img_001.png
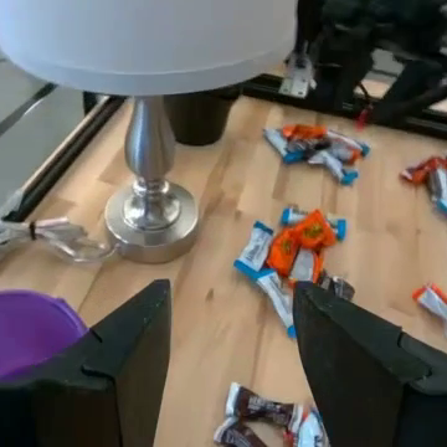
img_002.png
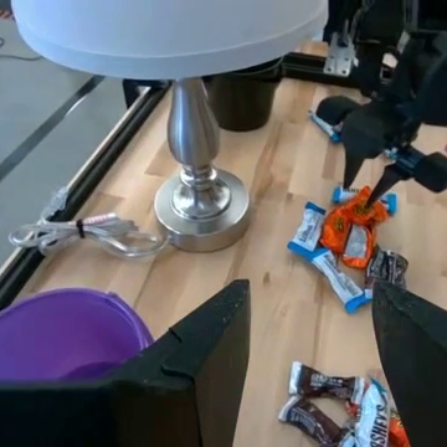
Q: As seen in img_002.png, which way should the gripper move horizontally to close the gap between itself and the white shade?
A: left
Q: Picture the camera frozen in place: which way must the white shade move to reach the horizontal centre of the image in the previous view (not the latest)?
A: right
